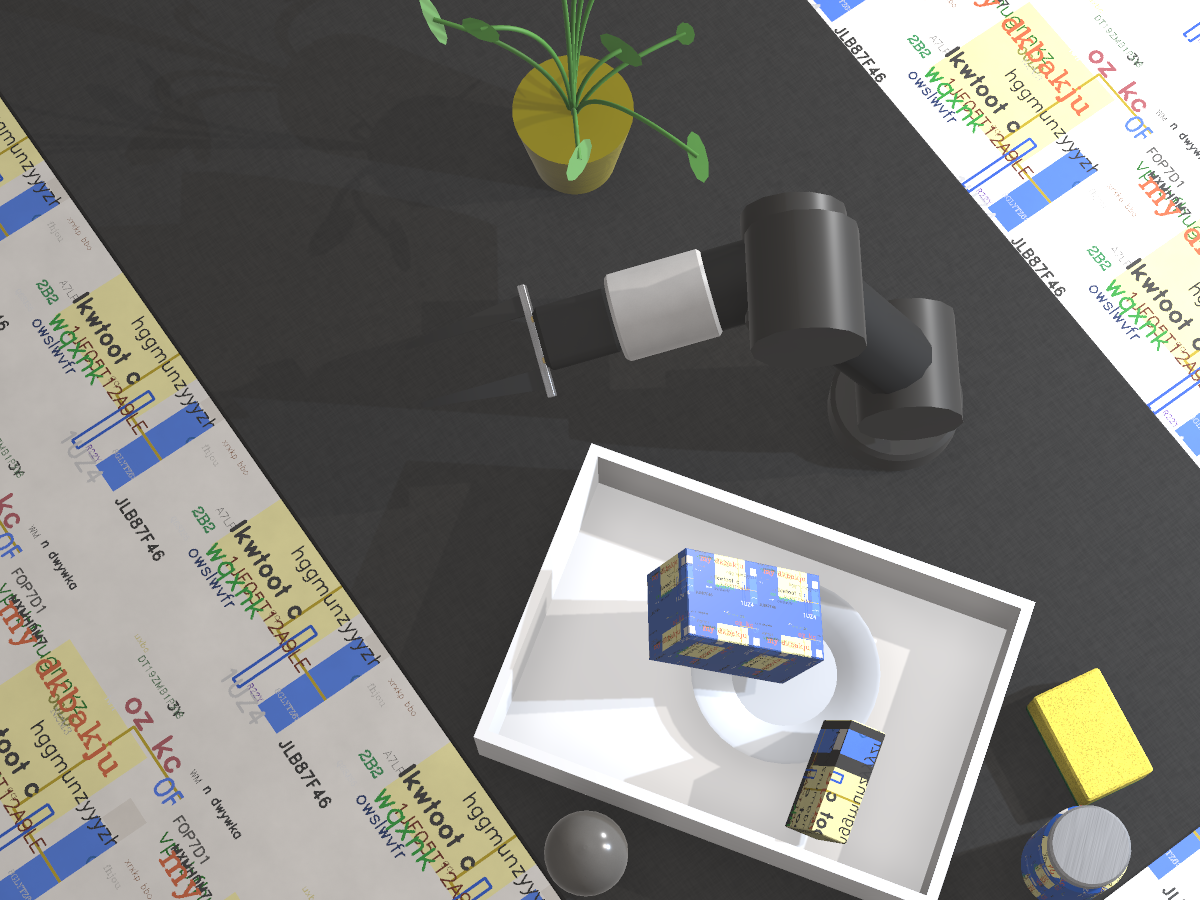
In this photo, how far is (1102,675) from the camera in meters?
1.817

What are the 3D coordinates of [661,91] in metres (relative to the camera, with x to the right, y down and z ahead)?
(0.055, -0.323, 2.025)

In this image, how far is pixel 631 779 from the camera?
1.828 metres

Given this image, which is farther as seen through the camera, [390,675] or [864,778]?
[390,675]

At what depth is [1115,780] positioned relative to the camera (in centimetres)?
178.8

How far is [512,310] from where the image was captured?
1803mm

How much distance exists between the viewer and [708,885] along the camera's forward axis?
1804 mm

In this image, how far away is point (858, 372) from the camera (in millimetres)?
1741

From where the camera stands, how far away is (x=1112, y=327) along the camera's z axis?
8.683ft

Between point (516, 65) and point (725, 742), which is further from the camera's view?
point (516, 65)

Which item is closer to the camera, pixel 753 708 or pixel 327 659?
pixel 753 708

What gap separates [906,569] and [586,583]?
267 mm

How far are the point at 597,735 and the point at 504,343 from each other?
13.93 inches

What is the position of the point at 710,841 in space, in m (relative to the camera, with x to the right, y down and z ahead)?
(0.089, 0.316, 1.813)

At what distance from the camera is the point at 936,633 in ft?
6.115

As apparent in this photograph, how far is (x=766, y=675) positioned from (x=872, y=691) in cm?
9.1

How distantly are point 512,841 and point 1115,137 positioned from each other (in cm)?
111.3

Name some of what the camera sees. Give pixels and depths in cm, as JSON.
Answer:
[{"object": "ball", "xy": [586, 853], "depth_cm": 174.7}, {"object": "box", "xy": [734, 616], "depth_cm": 175.4}]
